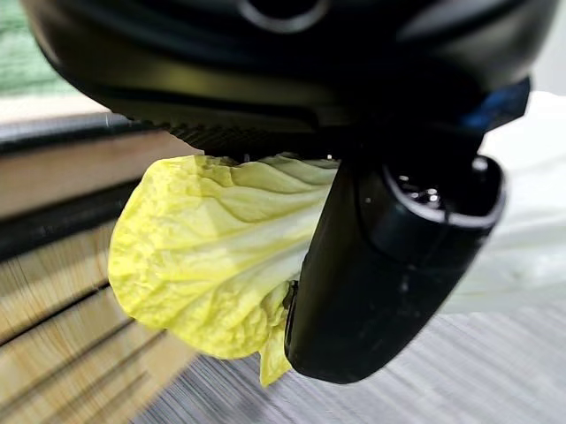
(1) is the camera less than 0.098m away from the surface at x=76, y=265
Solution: no
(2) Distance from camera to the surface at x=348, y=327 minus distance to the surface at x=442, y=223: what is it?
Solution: about 0.024m
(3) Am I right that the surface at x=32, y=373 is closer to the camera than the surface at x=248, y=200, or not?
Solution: no
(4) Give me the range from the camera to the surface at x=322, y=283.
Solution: about 0.073m
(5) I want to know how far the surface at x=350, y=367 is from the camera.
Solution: about 0.085m
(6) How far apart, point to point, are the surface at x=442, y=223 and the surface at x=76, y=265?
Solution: about 0.264m
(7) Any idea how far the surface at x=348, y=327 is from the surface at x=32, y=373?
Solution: about 0.336m
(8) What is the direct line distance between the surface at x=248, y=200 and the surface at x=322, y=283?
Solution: about 0.037m
